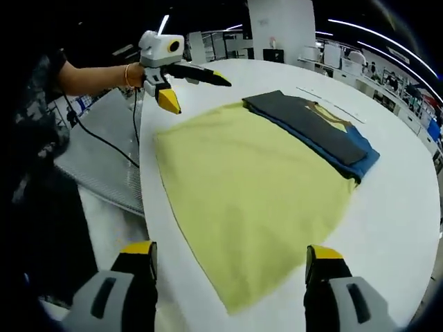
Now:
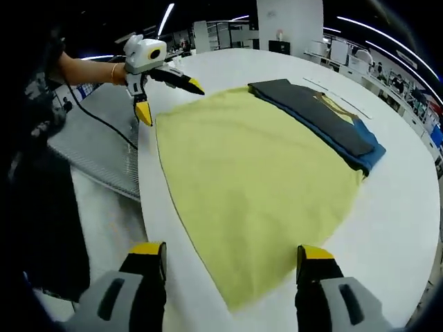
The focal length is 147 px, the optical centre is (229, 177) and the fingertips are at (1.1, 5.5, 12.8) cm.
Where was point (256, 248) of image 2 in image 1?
[253, 257]
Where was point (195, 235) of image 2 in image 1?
[196, 245]
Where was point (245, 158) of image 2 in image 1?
[240, 174]
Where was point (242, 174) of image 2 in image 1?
[238, 189]
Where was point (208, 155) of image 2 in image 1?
[205, 172]
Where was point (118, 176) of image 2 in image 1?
[123, 194]
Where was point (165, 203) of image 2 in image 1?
[167, 216]
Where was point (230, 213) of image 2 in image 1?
[227, 225]
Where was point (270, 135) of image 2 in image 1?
[263, 150]
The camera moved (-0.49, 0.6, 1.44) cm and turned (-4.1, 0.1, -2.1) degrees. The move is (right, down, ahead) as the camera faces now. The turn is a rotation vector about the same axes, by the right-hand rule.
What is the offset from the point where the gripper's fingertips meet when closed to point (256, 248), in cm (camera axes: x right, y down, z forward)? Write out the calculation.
Match in image 1: (253, 257)
Lens distortion: too large to triangulate
Depth ≈ 12.0 cm
Right of the camera ≈ 2.5 cm
Down from the camera ≈ 6.4 cm
Offset = (right, down, depth) − fingertips = (2.5, 6.4, 12.0) − (1.1, 5.5, 12.8) = (1.4, 0.9, -0.8) cm
If I closed now, would that point be between the fingertips? yes
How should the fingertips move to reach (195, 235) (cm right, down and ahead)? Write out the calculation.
Match in image 1: (196, 245)
Lens distortion: small
Corrected for the turn = (196, 245) rotated by (4.1, -0.1, 2.1) degrees = (194, 231)
Shift in y = 231 − 235 = -4 px, too small to triangulate
Depth ≈ 13.5 cm
Right of the camera ≈ -3.4 cm
Down from the camera ≈ 5.7 cm
Offset = (right, down, depth) − fingertips = (-3.4, 5.7, 13.5) − (1.1, 5.5, 12.8) = (-4.5, 0.2, 0.7) cm
If I closed now, would that point be between the fingertips? maybe
